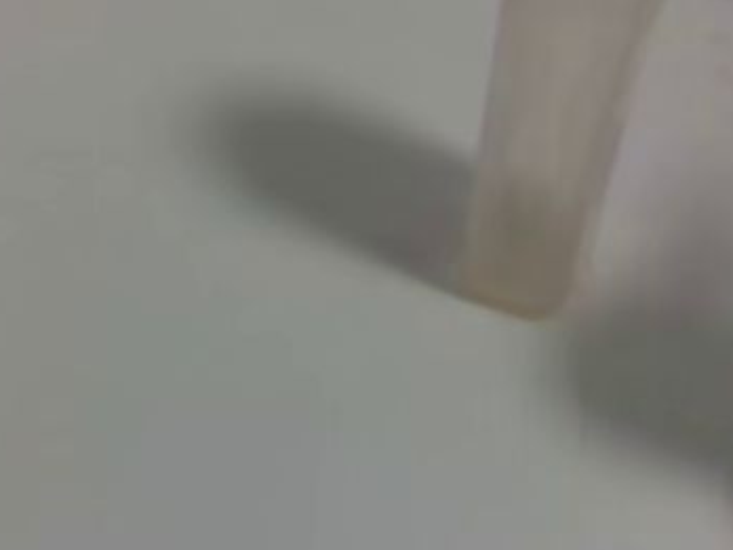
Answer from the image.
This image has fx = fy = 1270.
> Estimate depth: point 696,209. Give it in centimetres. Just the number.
49
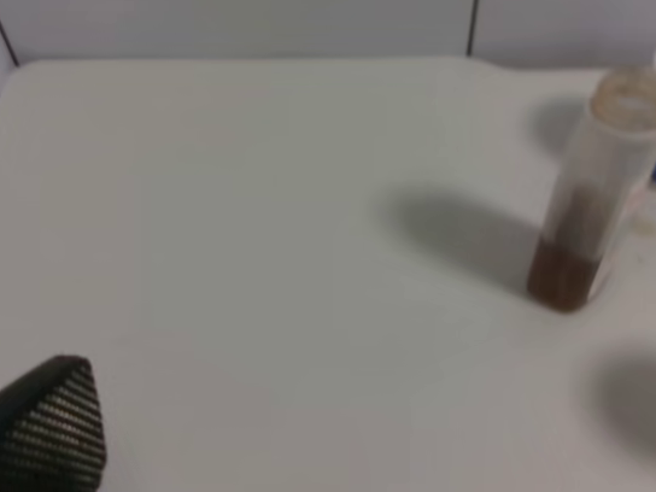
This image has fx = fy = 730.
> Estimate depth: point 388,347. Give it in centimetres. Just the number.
45
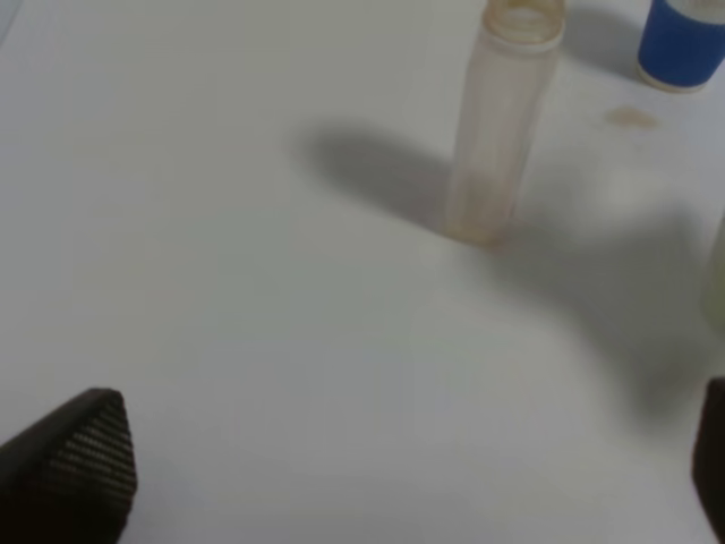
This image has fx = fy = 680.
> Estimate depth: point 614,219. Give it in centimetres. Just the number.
47
